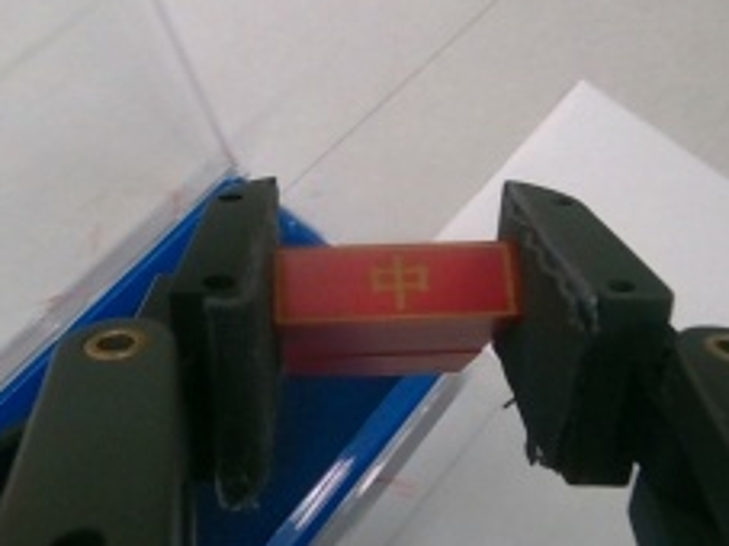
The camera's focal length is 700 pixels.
Give me the depth of the spot at (576, 393). approximately 84 millimetres
From the camera's viewpoint, is the spot at (403, 155) closer in than the spot at (396, 457)? (Y/N) N
depth of the spot at (637, 133) approximately 244 millimetres
